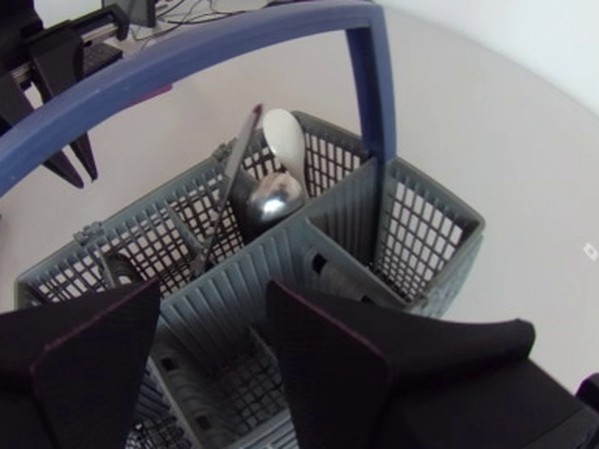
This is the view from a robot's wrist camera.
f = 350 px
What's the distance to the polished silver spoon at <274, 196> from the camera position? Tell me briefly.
18.0 cm from the camera.
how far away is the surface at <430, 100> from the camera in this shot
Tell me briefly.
About 44.2 cm from the camera.
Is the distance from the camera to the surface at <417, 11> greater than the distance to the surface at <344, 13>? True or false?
True
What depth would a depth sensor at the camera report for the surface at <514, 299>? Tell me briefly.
Somewhere near 25.0 cm.
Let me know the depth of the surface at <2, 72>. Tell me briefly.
12.5 cm, roughly.
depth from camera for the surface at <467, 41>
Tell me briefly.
Approximately 57.2 cm.
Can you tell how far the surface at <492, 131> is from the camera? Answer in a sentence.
The camera is 38.7 cm from the surface at <492, 131>.
